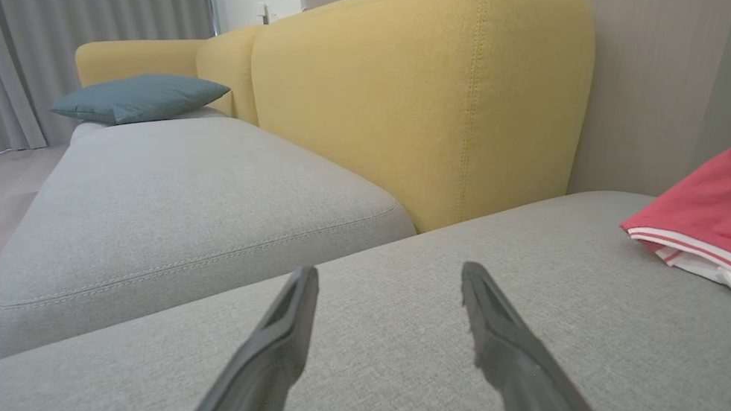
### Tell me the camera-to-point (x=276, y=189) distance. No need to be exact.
Around 57 cm

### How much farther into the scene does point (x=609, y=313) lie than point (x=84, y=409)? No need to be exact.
Around 5 cm

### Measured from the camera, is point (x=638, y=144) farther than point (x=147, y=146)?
No

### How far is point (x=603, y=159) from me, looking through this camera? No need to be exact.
Around 65 cm

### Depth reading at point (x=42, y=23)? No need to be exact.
Around 272 cm

